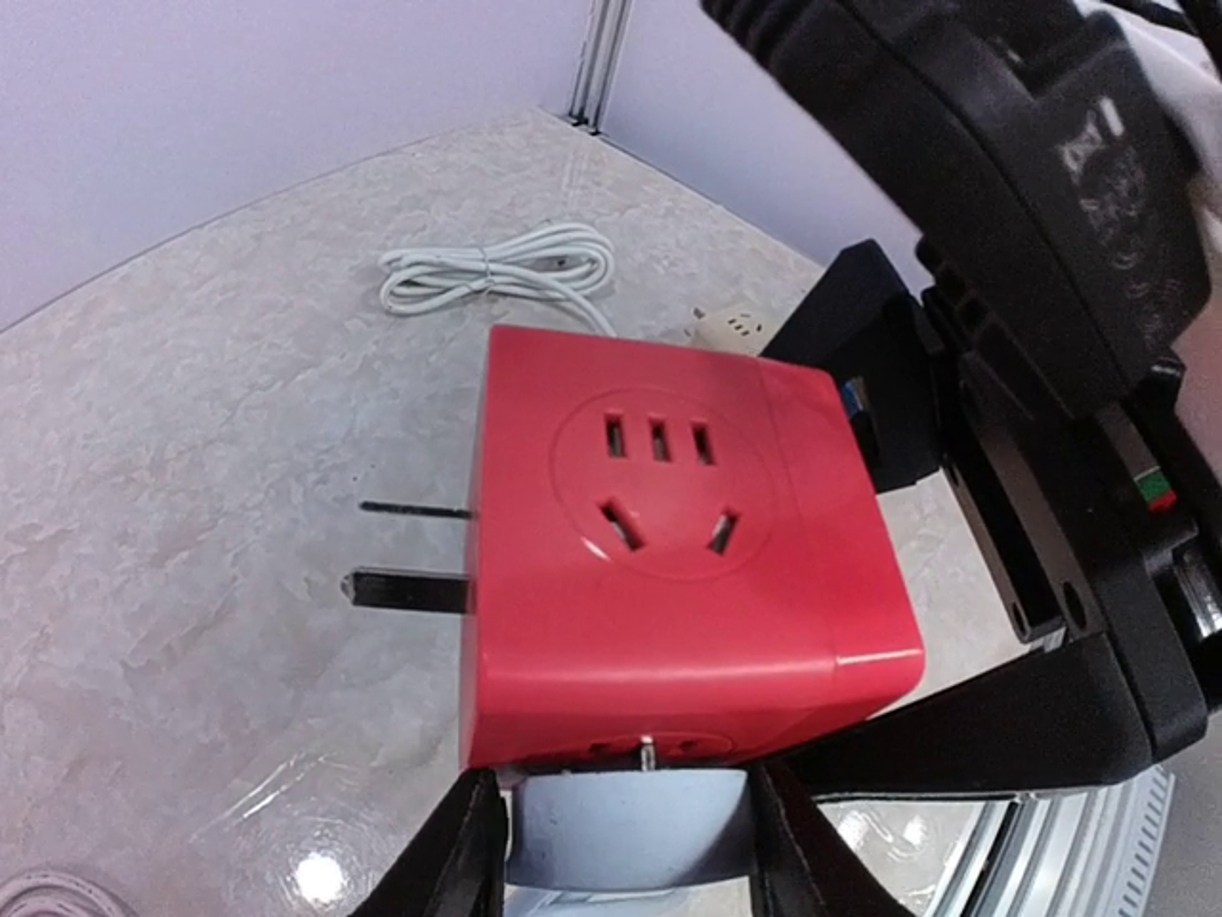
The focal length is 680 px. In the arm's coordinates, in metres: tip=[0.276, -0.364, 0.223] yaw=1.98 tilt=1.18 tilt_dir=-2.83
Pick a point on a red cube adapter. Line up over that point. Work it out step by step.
Red cube adapter: pixel (690, 587)
Where the gripper would land: (621, 794)
Offset right in the picture ≈ 0.000 m
Offset up in the picture ≈ 0.017 m
Picture right, in the arm's axes = (cos(yaw), sin(yaw)) = (cos(1.98), sin(1.98)) = (-0.398, 0.917)
Picture up, in the arm's axes = (-sin(yaw), cos(yaw)) = (-0.917, -0.398)
Move = offset right × picture right + offset up × picture up = 0.000 × (-0.398, 0.917) + 0.017 × (-0.917, -0.398) = (-0.016, -0.007) m
New position = tip + move = (0.276, -0.364) + (-0.016, -0.007) = (0.260, -0.371) m
Distance to move = √((-0.016)² + (-0.007)²) = 0.017 m
Lined up before the move (within 0.02 m)? 0.017 < 0.02, so yes
